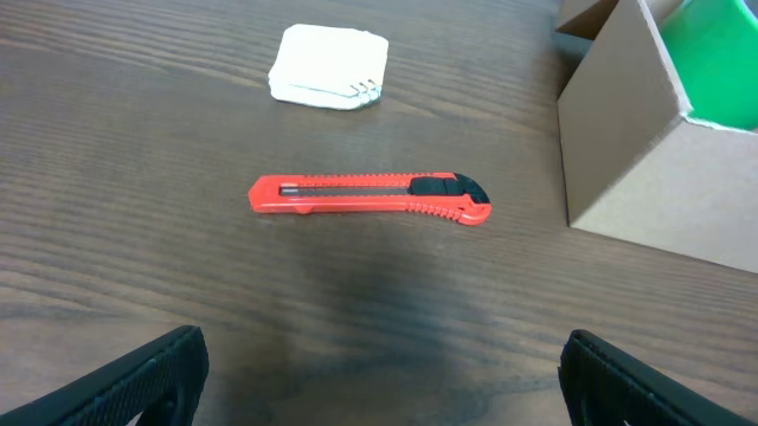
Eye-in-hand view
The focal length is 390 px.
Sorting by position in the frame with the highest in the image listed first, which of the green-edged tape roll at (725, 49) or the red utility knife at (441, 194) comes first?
the green-edged tape roll
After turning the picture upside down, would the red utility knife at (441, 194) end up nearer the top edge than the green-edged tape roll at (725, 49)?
yes
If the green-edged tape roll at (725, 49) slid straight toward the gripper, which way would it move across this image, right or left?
left
